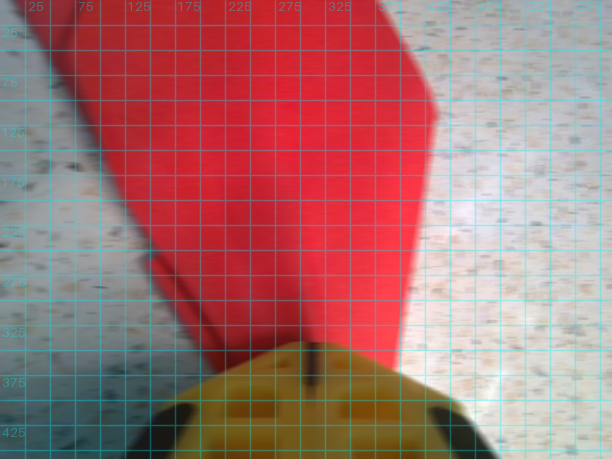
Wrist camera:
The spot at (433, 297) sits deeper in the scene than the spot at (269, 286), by 22 mm.
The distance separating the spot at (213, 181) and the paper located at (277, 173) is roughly 17 mm.
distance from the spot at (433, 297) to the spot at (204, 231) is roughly 72 mm
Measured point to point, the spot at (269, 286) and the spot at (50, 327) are 47 mm apart.
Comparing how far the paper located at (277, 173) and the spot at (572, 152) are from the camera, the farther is the spot at (572, 152).
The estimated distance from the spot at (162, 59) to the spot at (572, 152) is 159 mm.
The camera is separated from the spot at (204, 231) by 89 mm.
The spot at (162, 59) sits 88 mm from the camera.
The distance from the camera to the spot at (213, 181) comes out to 90 mm.
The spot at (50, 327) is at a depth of 76 mm.
